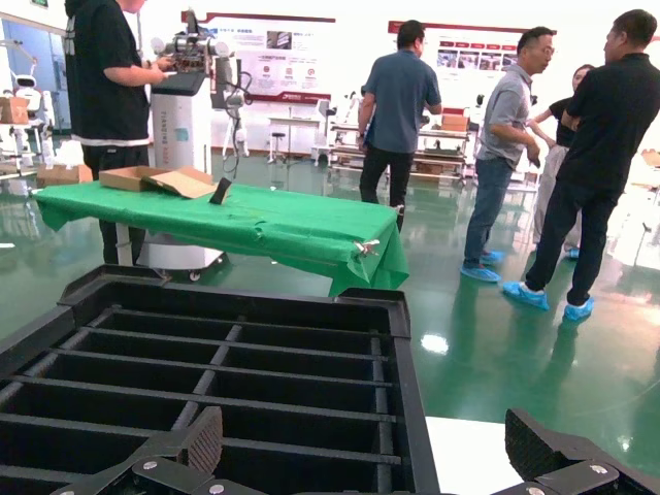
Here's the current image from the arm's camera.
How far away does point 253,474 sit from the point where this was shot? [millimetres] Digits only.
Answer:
249
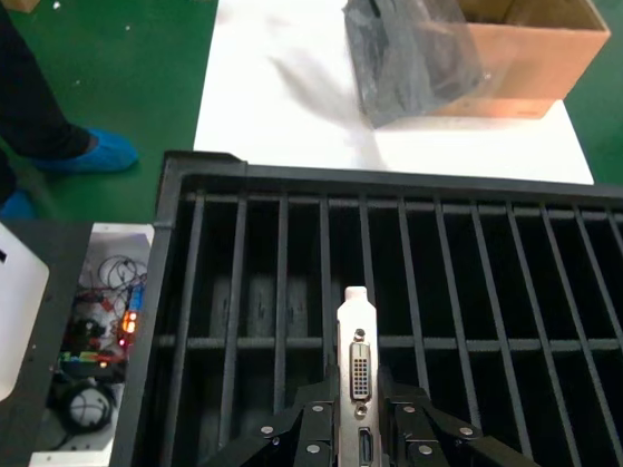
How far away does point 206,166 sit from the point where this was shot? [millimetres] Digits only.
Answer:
384
